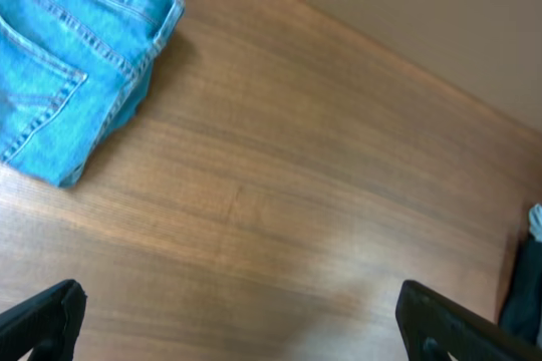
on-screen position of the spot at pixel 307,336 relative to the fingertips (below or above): Below.
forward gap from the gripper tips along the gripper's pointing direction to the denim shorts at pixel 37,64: 24.1 cm.
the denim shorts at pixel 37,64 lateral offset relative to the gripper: 18.7 cm left.
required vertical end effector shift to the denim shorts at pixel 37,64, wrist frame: 3.8 cm up.
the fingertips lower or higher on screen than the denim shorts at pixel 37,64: Lower.
